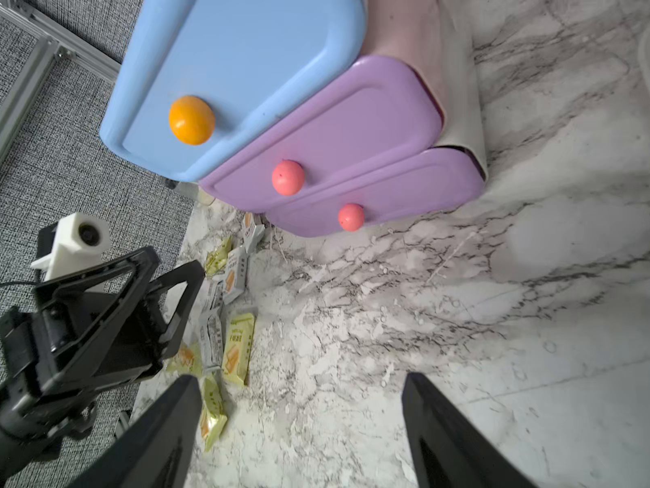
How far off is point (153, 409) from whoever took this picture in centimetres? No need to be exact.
Maybe 7 centimeters.
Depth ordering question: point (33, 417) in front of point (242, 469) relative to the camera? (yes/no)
Yes.
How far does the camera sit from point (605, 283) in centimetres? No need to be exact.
Roughly 17 centimeters.
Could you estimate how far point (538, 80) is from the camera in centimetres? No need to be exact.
Estimated at 22 centimeters.
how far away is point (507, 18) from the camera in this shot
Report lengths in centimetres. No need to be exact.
The depth is 25 centimeters.
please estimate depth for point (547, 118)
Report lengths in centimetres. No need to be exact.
21 centimeters from the camera.
